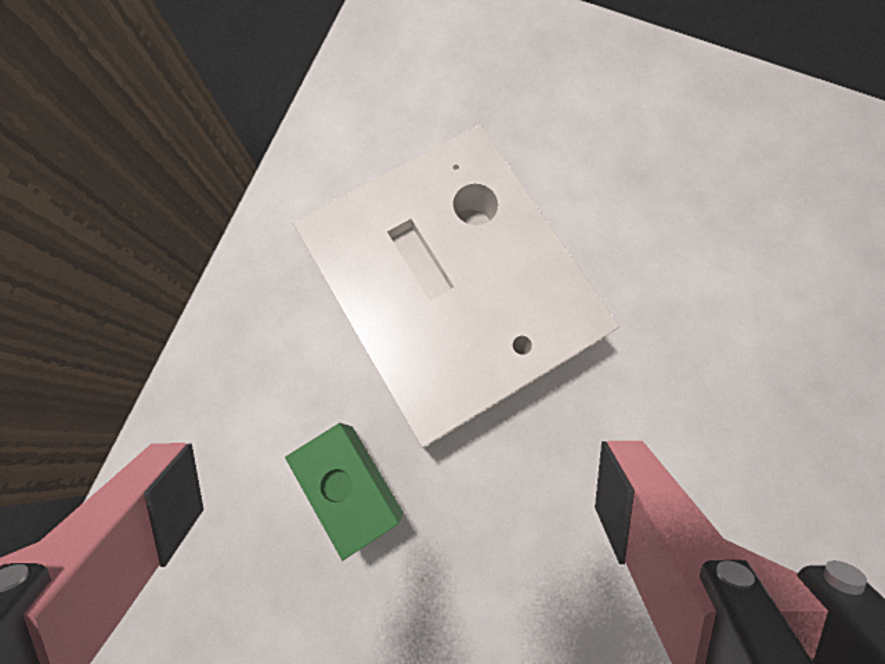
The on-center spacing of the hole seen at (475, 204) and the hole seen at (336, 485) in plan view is 19.7 centimetres.
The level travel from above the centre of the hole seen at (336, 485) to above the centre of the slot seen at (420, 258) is 14.7 centimetres.
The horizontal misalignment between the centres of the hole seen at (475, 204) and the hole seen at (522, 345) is 9.9 centimetres.
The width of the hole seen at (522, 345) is 1.2 centimetres.
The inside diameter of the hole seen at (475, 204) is 3.0 centimetres.
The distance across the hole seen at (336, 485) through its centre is 1.8 centimetres.
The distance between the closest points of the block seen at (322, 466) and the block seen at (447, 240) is 3.3 centimetres.
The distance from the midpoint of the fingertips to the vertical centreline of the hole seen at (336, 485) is 5.0 centimetres.
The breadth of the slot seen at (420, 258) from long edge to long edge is 1.8 centimetres.
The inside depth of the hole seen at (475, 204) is 3.9 centimetres.
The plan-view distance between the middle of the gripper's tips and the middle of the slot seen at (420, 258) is 12.6 centimetres.
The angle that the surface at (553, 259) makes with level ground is 0 degrees.
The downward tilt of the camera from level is 77 degrees.
